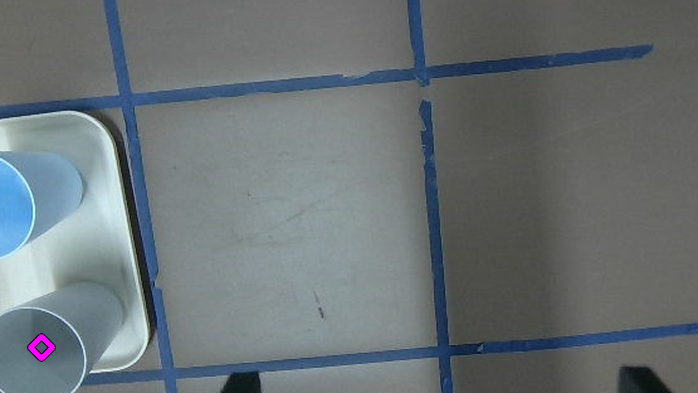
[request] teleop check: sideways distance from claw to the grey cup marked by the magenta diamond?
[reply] left 29.6 cm
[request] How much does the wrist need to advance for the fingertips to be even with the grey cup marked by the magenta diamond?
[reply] about 29.5 cm
